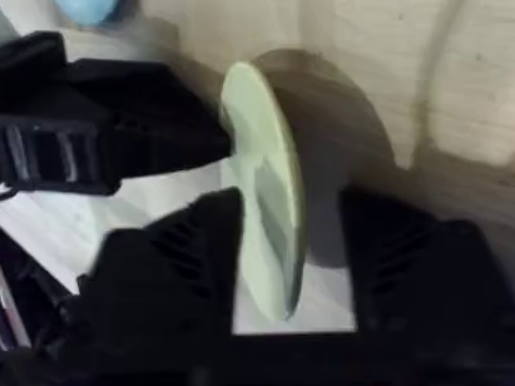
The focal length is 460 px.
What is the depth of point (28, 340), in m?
1.356
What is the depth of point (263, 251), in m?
0.204
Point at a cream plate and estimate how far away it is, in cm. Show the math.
Position in the image: (267, 222)
Edge pixels: (243, 62), (283, 319)
Span in the image = sqrt((283 - 243)**2 + (319 - 62)**2) = 260 px
Physical span ~ 10.5 cm
Distance from the camera = focal length * physical span / span in the image = 460 * 10.5 / 260 = 18.6 cm
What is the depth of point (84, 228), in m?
0.477
